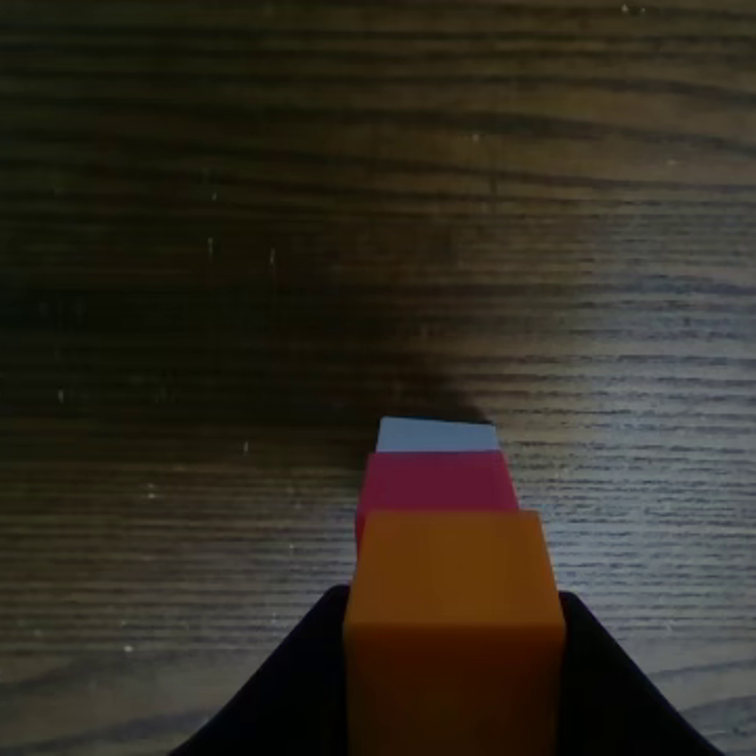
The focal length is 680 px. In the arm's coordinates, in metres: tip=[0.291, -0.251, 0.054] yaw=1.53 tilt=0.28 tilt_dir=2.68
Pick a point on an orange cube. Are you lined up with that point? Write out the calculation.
Orange cube: at (452, 589)
Spot straight below the gripper: (444, 631)
Error right in the image ≈ 0.000 m
Error up in the image ≈ 0.014 m
Image right, in the arm's axes = (cos(yaw), sin(yaw)) = (cos(1.53), sin(1.53)) = (0.041, 0.999)
Image up, in the arm's axes = (-sin(yaw), cos(yaw)) = (-0.999, 0.041)
Move = error right × image right + error up × image up = 0.000 × (0.041, 0.999) + 0.014 × (-0.999, 0.041) = (-0.014, 0.001) m
New position = tip + move = (0.291, -0.251) + (-0.014, 0.001) = (0.277, -0.250) m
Distance to move = √((-0.014)² + 0.001²) = 0.014 m
Lined up (within 0.02 m)? 0.014 < 0.02, so yes
